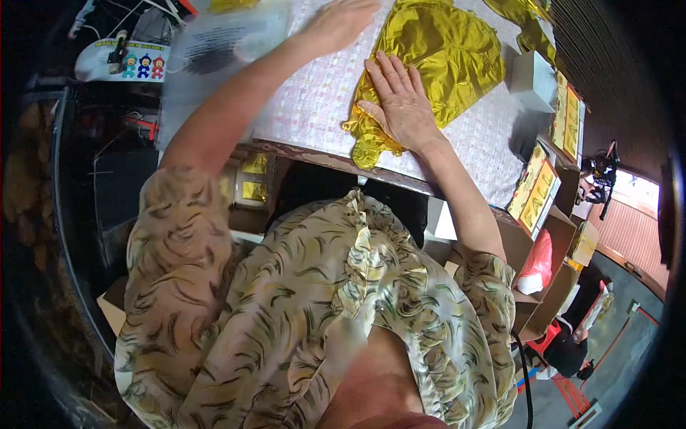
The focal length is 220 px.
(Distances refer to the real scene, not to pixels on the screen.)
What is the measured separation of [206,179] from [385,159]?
0.877ft

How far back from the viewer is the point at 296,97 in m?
0.318

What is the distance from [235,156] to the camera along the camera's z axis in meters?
0.322

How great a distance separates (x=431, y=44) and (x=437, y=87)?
0.094 m

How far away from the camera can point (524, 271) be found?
725 millimetres

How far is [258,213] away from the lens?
1074mm

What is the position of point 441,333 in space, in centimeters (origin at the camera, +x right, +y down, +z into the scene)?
(10.0, 11.6, 17.4)

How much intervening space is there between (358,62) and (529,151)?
1.355 ft

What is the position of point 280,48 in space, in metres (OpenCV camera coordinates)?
(-0.076, -0.220, 0.225)

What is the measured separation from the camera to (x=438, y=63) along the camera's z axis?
0.304 meters

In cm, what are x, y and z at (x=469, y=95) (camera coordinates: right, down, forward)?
(24.9, -22.6, 32.0)

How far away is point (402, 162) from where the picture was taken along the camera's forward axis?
13.86 inches

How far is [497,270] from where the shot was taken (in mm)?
268

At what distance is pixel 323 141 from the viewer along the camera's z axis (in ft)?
1.101

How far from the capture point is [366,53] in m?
0.301
